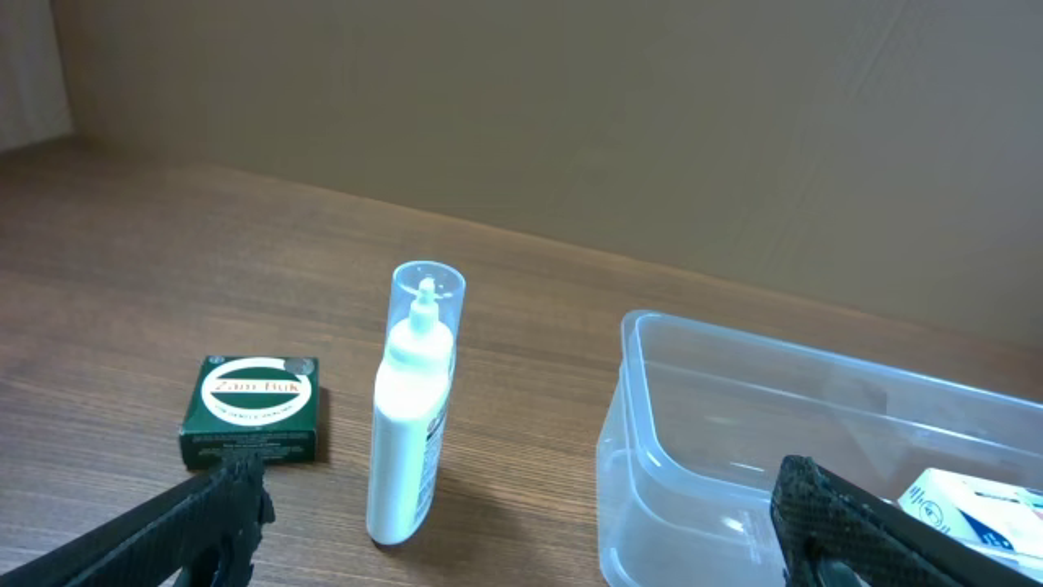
If the goal is to get the dark green box at (251, 414) nearer the photo's vertical midline, should I tap its left or right side?
Left
Placing a thin print of this photo face down on a lightbox and looking down through the paper, which side would the dark green box at (251, 414) appear on: right or left?
Right
